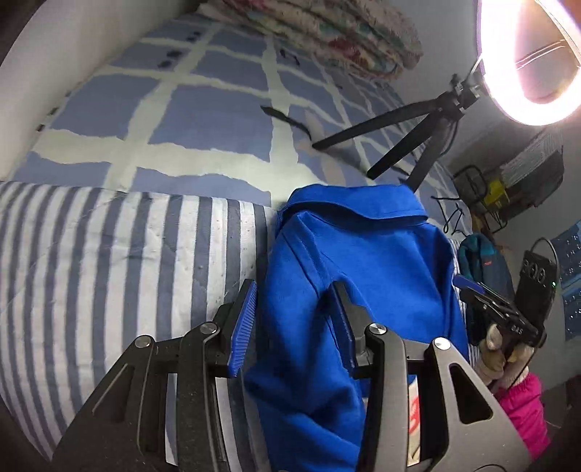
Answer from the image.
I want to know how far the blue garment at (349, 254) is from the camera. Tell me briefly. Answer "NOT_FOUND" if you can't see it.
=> 0.150 m or so.
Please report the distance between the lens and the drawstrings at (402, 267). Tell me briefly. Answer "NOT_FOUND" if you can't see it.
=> NOT_FOUND
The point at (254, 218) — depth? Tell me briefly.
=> Its depth is about 0.164 m.
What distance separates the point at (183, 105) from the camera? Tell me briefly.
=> Looks like 0.191 m.
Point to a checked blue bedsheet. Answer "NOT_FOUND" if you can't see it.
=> (203, 109)
